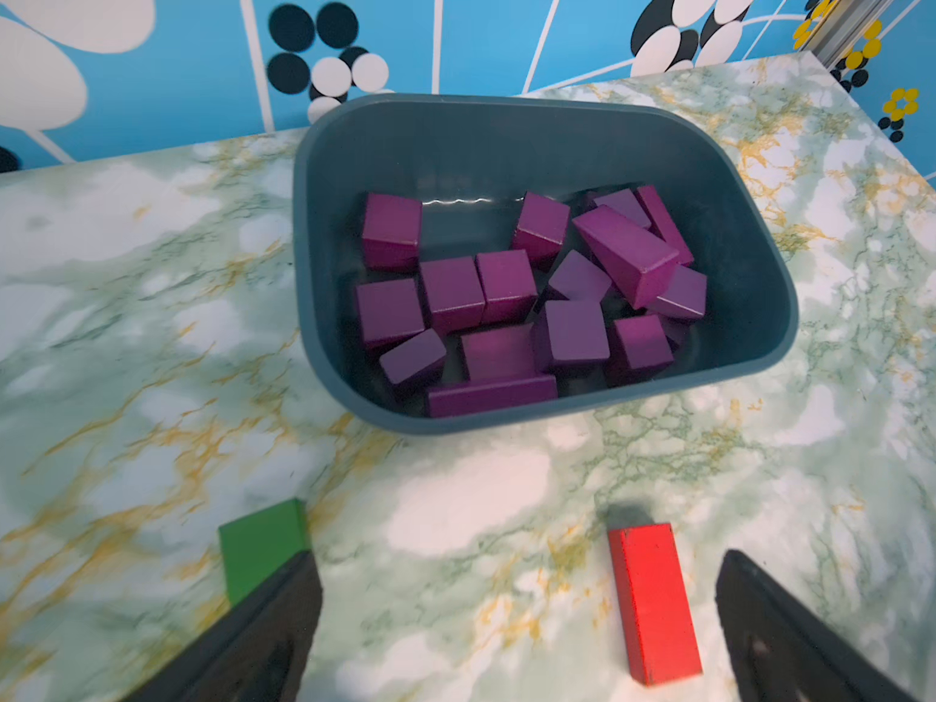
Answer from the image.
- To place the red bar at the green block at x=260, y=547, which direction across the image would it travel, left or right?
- Left
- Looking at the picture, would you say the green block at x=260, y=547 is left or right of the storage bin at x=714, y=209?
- Left
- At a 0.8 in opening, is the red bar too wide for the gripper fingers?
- Yes
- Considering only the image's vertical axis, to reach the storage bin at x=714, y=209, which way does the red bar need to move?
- Up
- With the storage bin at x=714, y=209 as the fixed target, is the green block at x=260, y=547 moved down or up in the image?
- Up
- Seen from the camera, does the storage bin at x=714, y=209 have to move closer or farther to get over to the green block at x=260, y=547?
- Closer
